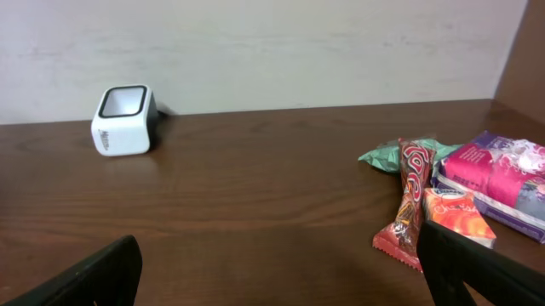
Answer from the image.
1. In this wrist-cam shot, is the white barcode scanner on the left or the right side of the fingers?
Left, that's it.
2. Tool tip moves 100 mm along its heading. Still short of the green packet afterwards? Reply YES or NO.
YES
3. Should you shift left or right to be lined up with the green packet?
The green packet? right.
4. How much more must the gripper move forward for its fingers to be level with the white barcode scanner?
338 mm or so.
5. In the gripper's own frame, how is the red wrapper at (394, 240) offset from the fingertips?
It's 125 mm right, 127 mm down and 145 mm forward in the gripper's frame.
